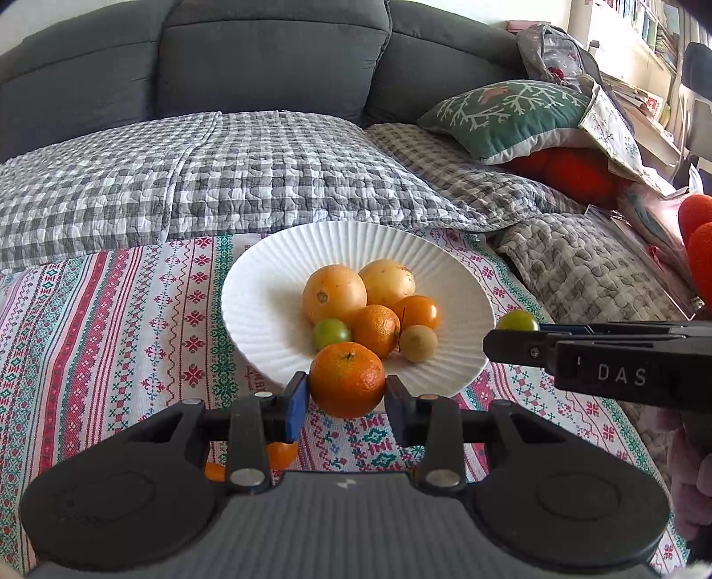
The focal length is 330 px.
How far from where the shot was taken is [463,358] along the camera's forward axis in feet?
0.717

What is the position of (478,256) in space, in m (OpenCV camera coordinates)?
(0.160, -0.058, 0.378)

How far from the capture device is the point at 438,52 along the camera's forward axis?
0.694 metres

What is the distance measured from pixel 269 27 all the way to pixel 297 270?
2.379 ft

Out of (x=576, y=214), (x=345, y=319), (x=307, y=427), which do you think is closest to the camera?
(x=307, y=427)

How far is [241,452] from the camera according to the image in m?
0.070

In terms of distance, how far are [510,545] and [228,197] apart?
37.8cm

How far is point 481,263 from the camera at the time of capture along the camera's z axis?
1.191 ft

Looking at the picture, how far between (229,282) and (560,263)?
0.357 m

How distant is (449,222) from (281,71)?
1.976 feet

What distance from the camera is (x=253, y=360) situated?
0.628 ft

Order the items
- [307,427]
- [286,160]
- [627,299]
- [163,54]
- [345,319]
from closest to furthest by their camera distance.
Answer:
[307,427], [345,319], [627,299], [286,160], [163,54]

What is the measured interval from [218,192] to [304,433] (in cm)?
27.8

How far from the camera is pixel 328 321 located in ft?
0.733

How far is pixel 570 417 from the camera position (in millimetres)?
219

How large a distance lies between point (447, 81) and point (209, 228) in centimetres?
78.2

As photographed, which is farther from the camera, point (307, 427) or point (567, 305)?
point (567, 305)

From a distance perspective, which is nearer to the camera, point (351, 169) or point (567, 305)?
point (567, 305)

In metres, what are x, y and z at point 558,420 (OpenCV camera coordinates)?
(0.172, 0.094, 0.216)

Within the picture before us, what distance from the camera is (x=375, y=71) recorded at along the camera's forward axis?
0.708 meters

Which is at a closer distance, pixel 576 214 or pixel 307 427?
pixel 307 427

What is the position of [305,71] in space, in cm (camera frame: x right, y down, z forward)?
(-9.8, -56.4, 65.4)

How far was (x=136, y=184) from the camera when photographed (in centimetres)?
31.4
